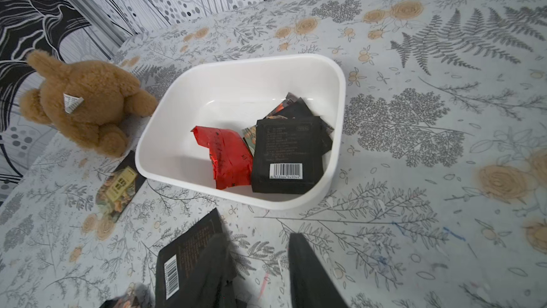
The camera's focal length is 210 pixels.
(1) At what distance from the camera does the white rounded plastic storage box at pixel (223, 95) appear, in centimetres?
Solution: 33.8 cm.
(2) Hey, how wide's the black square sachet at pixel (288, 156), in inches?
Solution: 3.0 in.
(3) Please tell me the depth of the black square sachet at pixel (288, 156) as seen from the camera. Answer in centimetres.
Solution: 23.6 cm.
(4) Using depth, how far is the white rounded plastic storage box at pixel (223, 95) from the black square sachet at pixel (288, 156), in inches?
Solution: 6.1 in.
